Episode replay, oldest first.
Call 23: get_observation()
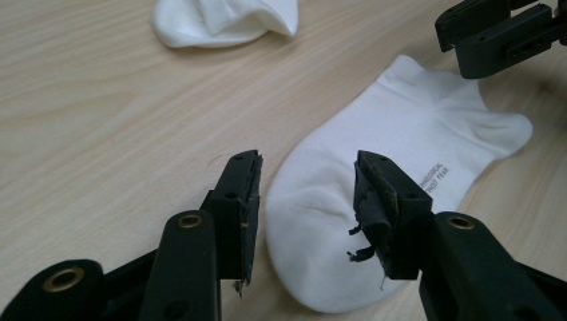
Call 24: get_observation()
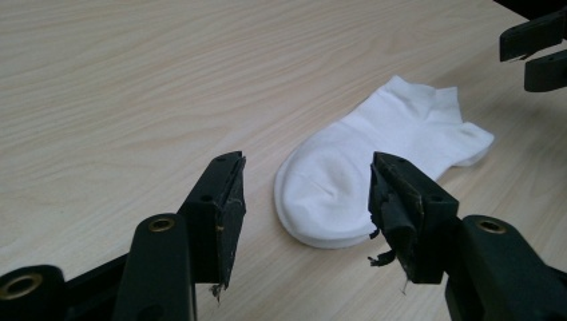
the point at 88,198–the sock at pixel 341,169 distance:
5.7 inches.
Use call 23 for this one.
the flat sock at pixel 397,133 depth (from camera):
6.8 inches.
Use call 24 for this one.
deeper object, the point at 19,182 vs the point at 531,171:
The point at 531,171.
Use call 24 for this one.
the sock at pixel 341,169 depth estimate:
7.1 inches.
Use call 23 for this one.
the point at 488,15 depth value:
6.9 inches.
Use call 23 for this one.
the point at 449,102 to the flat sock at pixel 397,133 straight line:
2.0 inches.
